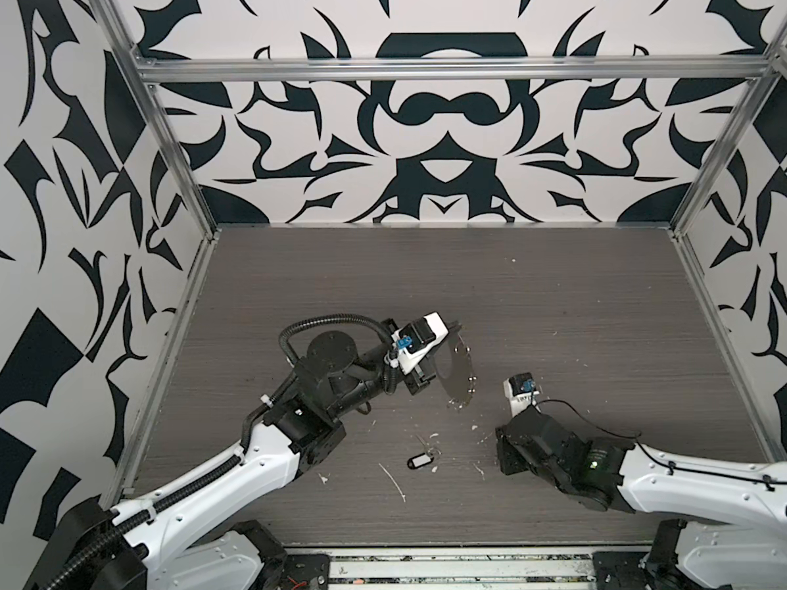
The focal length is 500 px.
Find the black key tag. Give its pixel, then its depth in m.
(418, 460), 0.875 m
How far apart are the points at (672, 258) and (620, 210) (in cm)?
17.1
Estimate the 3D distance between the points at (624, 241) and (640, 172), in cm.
17.4
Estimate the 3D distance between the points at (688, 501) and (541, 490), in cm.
35.6
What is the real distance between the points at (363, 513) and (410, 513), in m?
0.08
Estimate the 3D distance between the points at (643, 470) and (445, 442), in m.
0.40
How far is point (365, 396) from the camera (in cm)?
63.0
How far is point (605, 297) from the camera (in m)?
1.11
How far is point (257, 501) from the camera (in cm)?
53.7
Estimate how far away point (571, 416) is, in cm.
77.0
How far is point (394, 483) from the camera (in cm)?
85.2
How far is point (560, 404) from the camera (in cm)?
77.0
